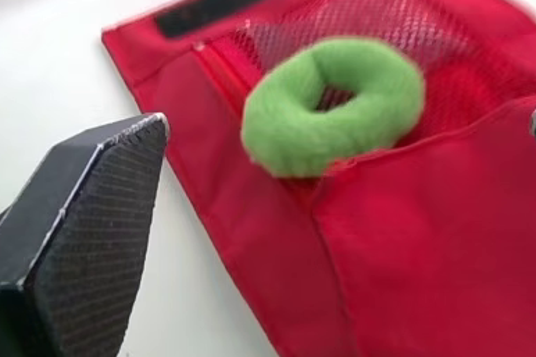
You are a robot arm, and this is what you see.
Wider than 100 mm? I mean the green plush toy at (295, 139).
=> no
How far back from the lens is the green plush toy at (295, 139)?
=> approximately 7.7 in
